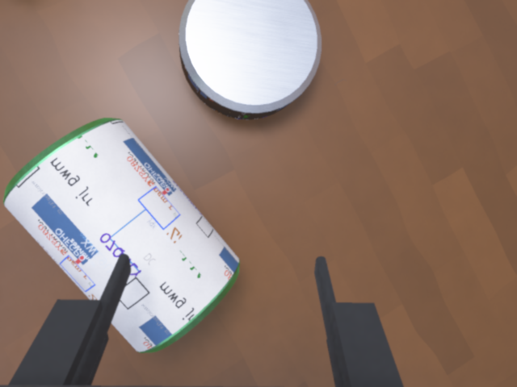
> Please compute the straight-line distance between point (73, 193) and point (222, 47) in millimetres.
116
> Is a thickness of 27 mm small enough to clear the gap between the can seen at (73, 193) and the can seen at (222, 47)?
Yep.
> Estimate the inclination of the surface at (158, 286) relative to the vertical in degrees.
89
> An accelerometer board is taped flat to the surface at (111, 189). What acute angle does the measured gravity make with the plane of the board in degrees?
69
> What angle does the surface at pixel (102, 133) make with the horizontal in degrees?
45
